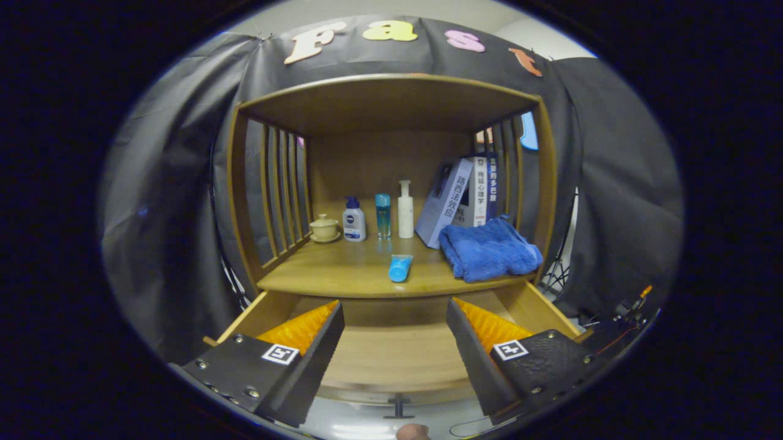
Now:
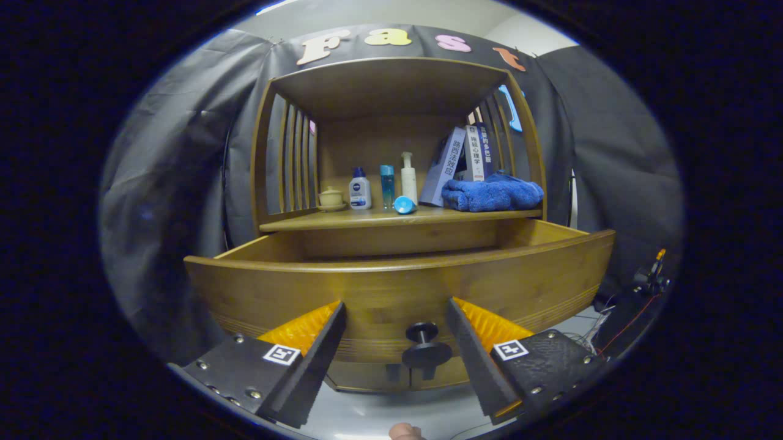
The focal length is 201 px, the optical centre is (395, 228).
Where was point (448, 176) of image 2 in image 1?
[447, 218]
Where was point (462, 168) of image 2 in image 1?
[464, 203]
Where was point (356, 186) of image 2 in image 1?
[349, 218]
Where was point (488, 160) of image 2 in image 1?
[493, 198]
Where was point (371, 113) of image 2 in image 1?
[366, 129]
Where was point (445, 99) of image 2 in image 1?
[454, 119]
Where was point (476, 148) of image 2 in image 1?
[482, 185]
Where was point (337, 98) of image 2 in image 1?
[326, 117]
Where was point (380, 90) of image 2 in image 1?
[377, 109]
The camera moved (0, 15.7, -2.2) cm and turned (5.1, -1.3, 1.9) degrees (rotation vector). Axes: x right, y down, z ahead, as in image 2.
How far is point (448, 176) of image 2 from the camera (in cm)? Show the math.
Same point in image 1: (447, 218)
Lens distortion: too large to triangulate
Estimated depth ≈ 47.6 cm
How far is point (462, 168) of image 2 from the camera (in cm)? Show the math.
Same point in image 1: (464, 203)
Lens distortion: too large to triangulate
Estimated depth ≈ 51.5 cm
